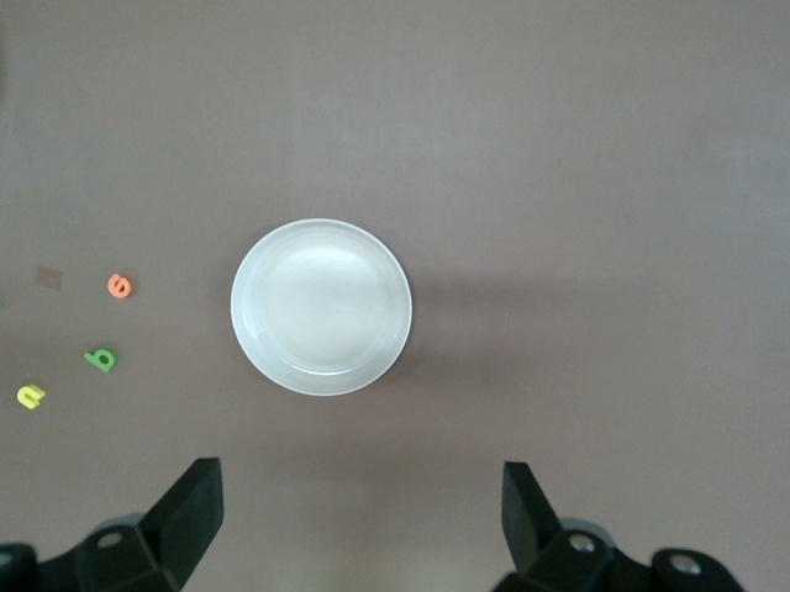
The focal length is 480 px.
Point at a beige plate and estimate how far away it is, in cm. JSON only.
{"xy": [322, 307], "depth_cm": 54.2}
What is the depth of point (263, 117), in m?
0.509
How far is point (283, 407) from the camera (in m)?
0.571
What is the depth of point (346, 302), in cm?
54.0
